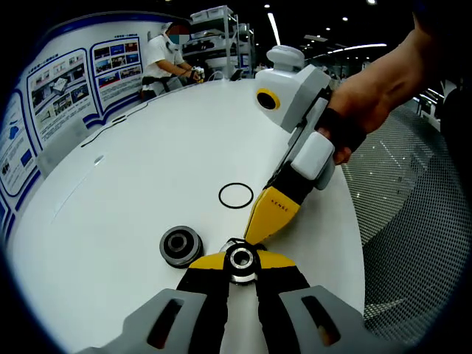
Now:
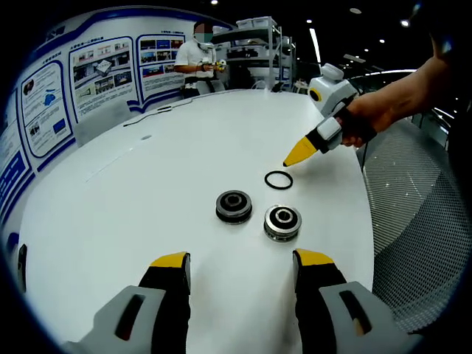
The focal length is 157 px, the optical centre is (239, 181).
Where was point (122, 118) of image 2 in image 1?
[83, 136]
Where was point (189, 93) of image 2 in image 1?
[146, 96]
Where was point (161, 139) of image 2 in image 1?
[111, 160]
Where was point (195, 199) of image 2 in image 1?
[143, 238]
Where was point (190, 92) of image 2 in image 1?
[147, 95]
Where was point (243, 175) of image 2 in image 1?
[193, 196]
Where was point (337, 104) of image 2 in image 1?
moved
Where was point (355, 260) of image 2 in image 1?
[341, 288]
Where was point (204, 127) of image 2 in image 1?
[154, 135]
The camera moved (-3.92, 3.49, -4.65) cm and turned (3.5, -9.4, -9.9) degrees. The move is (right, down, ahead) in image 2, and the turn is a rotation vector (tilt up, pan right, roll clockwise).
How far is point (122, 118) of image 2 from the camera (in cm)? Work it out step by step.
Same point in image 1: (83, 136)
Lens distortion: too large to triangulate
Estimated depth ≈ 76.8 cm
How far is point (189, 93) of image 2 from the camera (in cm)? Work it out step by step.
Same point in image 1: (146, 96)
Lens distortion: too large to triangulate
Estimated depth ≈ 141.5 cm
